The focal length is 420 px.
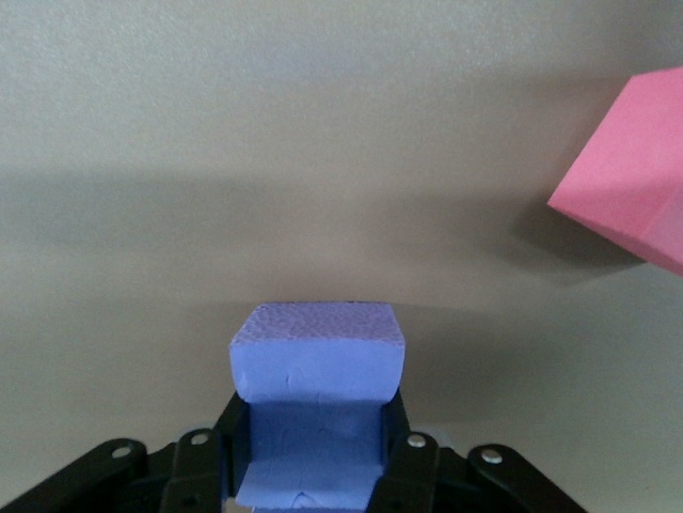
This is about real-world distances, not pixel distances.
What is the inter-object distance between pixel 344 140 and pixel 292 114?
2.2 cm

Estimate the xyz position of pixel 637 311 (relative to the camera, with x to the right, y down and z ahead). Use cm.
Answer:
(13.8, 2.4, 19.3)

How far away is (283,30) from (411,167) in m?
0.071

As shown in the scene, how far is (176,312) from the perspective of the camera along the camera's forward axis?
0.613 feet

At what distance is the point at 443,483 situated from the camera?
105 mm

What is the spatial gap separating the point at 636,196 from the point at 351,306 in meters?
0.109

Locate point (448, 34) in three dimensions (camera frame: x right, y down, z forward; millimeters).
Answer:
(39, -85, 155)

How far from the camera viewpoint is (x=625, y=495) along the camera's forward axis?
227mm

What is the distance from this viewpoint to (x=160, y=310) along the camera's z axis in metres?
0.187

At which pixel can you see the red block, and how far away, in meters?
(629, 172), 0.139 meters

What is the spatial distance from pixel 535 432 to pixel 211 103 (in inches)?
8.59

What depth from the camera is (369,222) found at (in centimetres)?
17.5

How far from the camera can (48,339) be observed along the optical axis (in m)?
0.190

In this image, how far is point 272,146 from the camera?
16.6 centimetres

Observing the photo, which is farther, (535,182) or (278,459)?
(535,182)

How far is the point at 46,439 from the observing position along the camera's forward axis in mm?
207

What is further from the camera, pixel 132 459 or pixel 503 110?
pixel 503 110

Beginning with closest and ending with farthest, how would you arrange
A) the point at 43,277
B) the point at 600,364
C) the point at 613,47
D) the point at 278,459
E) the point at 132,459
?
the point at 132,459 → the point at 278,459 → the point at 613,47 → the point at 43,277 → the point at 600,364

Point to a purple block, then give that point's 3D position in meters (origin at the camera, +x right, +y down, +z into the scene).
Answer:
[319,353], at (-0.008, 0.029, 0.132)
